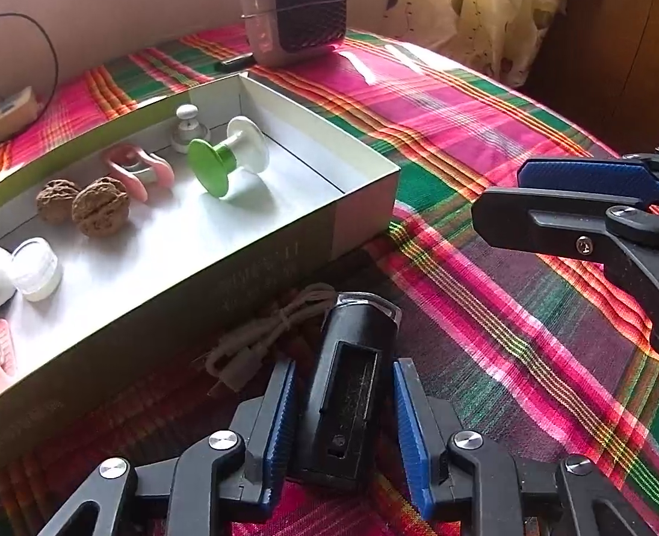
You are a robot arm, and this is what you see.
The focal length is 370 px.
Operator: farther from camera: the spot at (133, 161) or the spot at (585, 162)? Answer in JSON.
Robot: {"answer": "spot at (133, 161)"}
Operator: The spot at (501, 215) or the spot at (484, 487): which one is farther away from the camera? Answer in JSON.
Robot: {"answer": "spot at (501, 215)"}
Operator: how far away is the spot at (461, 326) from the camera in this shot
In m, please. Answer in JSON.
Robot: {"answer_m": 0.145}
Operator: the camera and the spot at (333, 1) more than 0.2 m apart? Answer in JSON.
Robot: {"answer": true}
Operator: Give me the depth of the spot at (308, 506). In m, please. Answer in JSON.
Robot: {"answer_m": 0.099}
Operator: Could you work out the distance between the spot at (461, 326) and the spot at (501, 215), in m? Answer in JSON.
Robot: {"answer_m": 0.060}
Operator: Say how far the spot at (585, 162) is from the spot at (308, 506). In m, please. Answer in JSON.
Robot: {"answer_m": 0.150}
